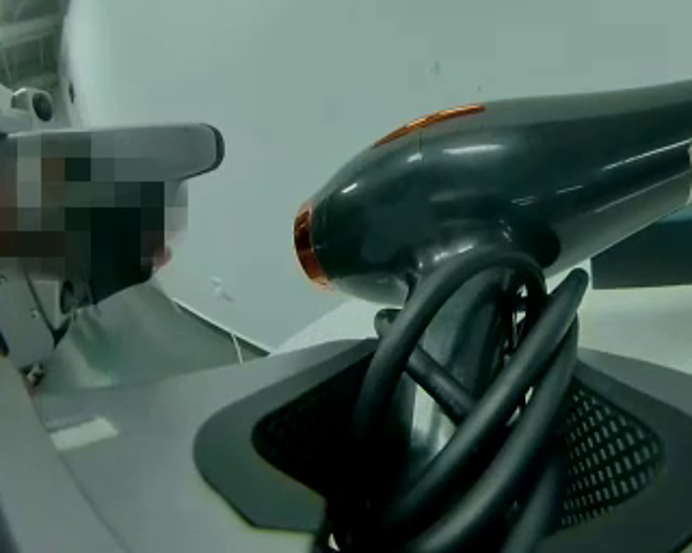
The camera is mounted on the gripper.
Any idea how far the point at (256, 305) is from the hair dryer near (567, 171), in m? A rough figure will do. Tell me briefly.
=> Somewhere around 1.30 m.
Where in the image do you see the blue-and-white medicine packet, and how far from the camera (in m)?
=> I can't tell, because I don't see any blue-and-white medicine packet.
